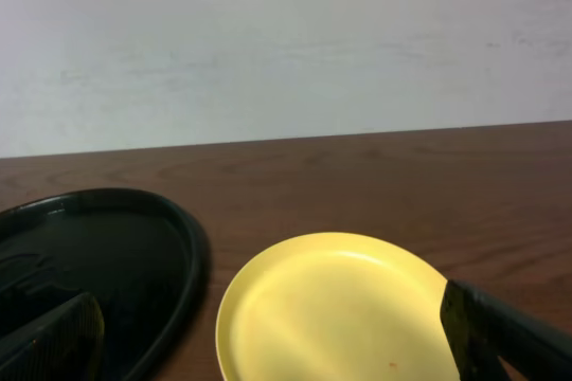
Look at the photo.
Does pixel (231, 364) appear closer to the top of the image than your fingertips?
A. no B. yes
A.
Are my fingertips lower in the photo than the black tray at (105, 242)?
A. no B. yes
B.
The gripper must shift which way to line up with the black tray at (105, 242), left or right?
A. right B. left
B.
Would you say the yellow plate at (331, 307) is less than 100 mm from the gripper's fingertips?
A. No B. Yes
A.
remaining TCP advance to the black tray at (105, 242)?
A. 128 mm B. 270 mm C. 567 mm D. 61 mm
B.
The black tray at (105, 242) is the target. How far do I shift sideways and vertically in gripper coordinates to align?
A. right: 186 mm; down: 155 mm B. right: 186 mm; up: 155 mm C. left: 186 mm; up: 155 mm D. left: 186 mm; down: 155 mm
D.
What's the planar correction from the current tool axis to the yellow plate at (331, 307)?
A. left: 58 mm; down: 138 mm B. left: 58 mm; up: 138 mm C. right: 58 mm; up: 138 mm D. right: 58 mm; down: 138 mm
D.
